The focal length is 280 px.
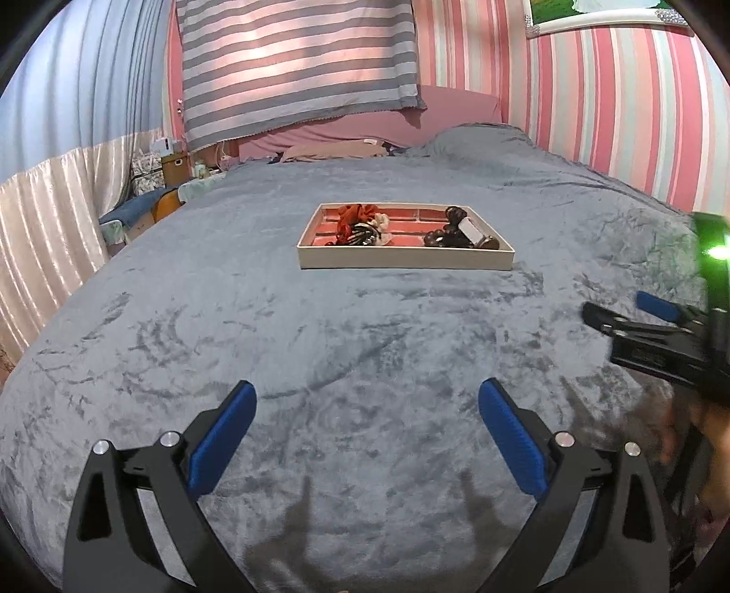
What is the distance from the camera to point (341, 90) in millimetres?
1526

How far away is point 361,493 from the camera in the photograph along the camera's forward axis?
0.500 feet

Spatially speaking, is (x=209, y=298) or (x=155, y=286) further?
(x=155, y=286)

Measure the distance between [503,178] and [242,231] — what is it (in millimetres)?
912

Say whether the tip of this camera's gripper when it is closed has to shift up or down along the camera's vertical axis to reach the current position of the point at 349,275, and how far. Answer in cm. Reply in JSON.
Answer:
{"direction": "up", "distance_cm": 6.8}

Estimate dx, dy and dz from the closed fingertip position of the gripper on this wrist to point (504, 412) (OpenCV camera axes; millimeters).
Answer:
(50, 5, -45)

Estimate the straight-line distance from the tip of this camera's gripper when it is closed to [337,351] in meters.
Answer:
0.138

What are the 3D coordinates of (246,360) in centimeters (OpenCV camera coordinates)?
(-11.9, 6.0, 25.7)

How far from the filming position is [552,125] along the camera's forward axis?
1186 mm

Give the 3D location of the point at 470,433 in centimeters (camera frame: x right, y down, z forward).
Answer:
(8.1, 10.4, 19.0)

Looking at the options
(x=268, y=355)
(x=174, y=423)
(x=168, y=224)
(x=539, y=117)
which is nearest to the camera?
(x=174, y=423)

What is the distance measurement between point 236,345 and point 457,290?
0.904 feet

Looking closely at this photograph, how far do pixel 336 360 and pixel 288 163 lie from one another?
1458 mm

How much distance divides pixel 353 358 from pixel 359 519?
0.148 meters

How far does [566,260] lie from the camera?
41.6cm

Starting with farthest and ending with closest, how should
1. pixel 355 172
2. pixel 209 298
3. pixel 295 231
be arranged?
pixel 355 172, pixel 295 231, pixel 209 298

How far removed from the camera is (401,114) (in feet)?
5.455

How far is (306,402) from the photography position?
21.9 cm

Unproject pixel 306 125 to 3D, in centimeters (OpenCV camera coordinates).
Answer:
(-41.2, -120.8, 165.4)

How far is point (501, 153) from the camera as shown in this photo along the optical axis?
105.0 centimetres

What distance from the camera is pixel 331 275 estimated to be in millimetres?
386

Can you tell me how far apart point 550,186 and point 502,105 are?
159.9cm

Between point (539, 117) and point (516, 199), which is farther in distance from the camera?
point (539, 117)

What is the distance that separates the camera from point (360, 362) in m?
0.253

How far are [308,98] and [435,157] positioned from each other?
96.2cm

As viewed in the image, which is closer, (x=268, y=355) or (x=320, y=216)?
(x=268, y=355)

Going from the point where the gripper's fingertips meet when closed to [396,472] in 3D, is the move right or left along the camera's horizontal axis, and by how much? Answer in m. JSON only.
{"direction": "right", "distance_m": 0.021}
